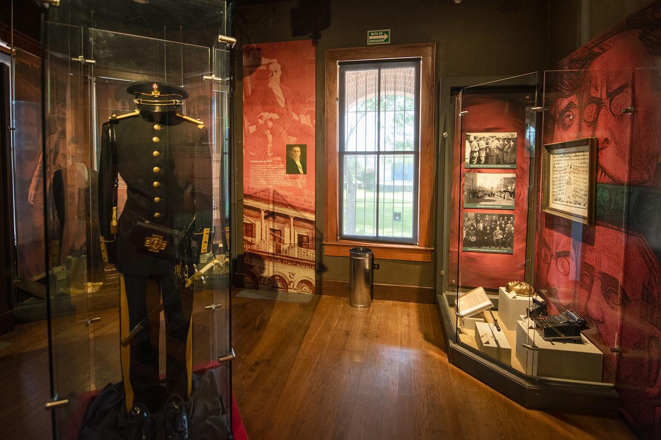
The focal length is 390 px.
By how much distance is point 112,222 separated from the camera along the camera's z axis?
171 centimetres

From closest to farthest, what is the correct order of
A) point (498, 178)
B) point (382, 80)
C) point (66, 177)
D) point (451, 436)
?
point (66, 177)
point (451, 436)
point (498, 178)
point (382, 80)

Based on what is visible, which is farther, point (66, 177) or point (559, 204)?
point (559, 204)

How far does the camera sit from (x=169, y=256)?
1750 millimetres

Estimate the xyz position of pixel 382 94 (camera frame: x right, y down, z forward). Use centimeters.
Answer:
(57, -138, 422)

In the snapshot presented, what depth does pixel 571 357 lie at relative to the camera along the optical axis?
230 cm

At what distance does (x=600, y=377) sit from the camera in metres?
2.29

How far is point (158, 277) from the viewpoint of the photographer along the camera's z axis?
1.78m

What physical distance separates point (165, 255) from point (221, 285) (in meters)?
0.35

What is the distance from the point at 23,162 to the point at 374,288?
3.58 meters

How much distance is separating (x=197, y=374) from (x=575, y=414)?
2.17m

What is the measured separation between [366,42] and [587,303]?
3.27 m

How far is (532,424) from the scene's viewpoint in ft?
7.11

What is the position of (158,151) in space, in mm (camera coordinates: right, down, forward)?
(-762, -303, 1709)

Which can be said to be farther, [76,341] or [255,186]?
[255,186]

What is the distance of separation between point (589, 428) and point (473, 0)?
3838 millimetres

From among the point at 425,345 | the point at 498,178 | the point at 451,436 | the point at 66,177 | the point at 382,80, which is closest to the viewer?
the point at 66,177

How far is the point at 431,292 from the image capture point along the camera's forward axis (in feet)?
14.0

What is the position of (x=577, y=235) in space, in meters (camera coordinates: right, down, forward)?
(1.55, 0.10, 2.42)

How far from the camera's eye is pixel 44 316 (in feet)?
11.8

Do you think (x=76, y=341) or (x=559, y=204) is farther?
(x=559, y=204)

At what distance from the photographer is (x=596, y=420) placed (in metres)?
2.21

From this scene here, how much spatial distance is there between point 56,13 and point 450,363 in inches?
120
